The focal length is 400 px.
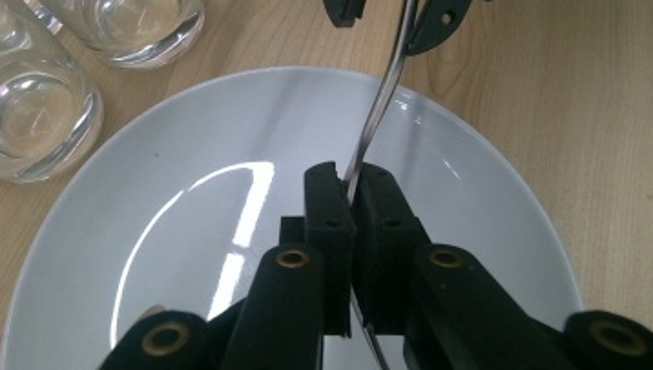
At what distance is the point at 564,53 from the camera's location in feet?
0.66

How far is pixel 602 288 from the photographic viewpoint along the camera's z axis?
168 mm

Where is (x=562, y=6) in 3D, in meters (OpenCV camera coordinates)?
(0.122, -0.092, 0.208)

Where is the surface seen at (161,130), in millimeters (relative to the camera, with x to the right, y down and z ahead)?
(-69, -23, 161)

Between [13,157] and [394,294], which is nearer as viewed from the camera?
[394,294]

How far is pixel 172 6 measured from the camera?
0.595 feet

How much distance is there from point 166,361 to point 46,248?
126 mm

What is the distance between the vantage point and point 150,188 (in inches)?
6.39

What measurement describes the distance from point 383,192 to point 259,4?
156mm

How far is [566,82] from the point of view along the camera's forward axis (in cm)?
19.5

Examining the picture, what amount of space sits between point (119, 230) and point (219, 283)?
0.153ft

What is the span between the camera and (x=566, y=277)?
0.472ft

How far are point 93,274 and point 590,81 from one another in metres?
0.24

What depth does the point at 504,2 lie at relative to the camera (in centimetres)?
20.8

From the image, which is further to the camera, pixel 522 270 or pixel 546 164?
pixel 546 164

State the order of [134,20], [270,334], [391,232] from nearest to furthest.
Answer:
[270,334], [391,232], [134,20]

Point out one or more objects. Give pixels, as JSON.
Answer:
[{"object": "metal fork", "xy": [382, 101]}]

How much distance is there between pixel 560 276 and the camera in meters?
0.14
